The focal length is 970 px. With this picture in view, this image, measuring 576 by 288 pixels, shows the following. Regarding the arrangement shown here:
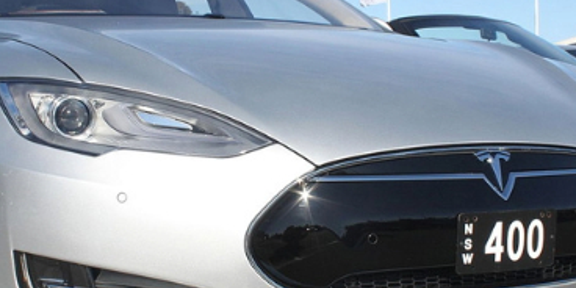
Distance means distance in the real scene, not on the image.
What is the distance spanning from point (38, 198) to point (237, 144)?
438mm

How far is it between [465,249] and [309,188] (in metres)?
0.39

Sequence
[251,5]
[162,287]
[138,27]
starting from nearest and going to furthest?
1. [162,287]
2. [138,27]
3. [251,5]

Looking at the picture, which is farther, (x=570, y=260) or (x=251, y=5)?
(x=251, y=5)

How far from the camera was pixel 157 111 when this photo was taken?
2168 mm

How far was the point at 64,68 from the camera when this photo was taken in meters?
2.27

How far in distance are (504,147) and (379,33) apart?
3.72 ft

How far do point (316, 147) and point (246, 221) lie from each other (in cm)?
23

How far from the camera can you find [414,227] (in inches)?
82.5

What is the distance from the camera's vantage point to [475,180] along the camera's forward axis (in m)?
2.17

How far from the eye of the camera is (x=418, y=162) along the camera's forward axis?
215 cm

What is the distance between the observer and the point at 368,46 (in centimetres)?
289

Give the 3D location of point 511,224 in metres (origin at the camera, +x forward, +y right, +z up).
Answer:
(2.18, 0.50, -0.18)

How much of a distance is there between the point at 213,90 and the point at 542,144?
2.59 ft

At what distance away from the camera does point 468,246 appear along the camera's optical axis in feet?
7.06

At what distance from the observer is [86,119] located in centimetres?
214

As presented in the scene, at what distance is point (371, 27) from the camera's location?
12.3ft

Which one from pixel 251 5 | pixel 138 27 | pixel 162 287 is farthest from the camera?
pixel 251 5

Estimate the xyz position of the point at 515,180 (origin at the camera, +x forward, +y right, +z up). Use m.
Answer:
(2.22, 0.52, -0.08)

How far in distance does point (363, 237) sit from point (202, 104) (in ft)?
1.55

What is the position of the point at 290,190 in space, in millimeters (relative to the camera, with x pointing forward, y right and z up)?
(2042, 5, -97)

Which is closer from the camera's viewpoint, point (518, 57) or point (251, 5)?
point (518, 57)

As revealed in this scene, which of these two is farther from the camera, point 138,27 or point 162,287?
point 138,27
